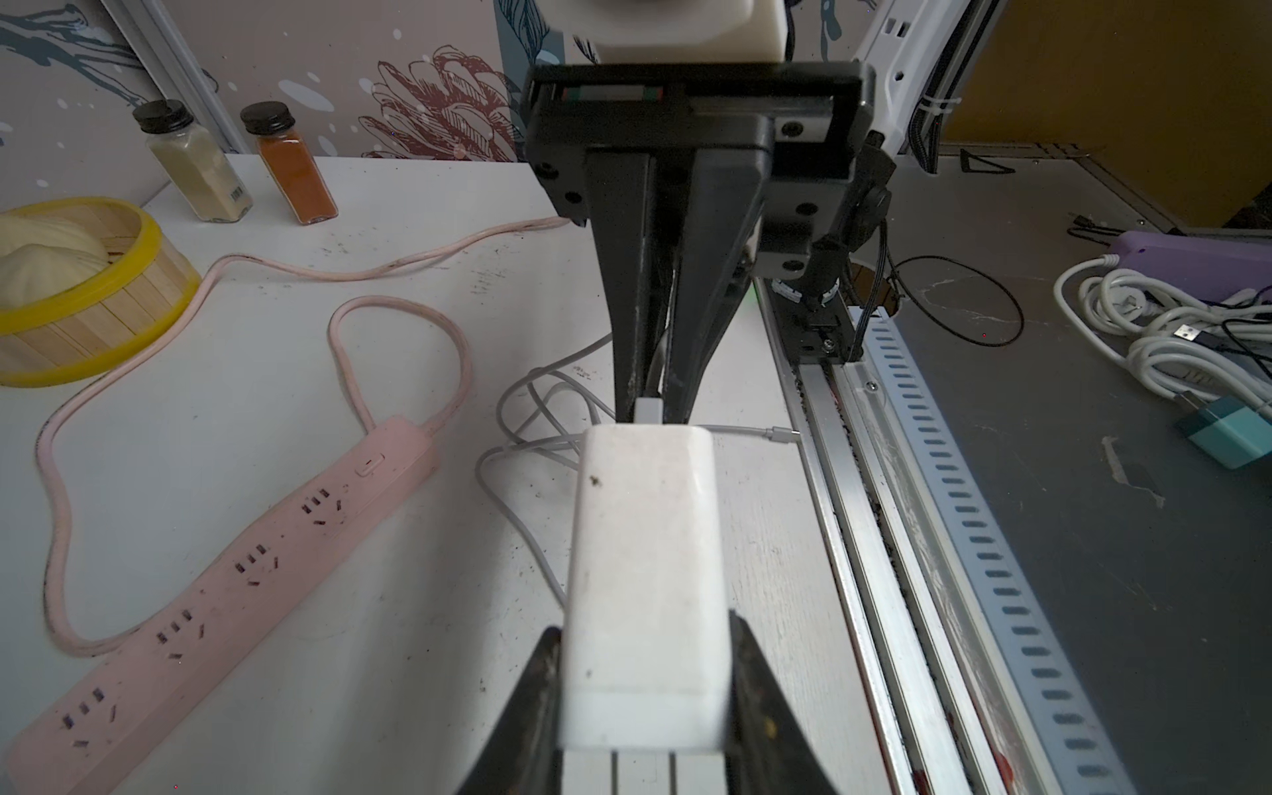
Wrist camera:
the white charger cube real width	2.8cm
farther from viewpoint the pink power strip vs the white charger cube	The pink power strip
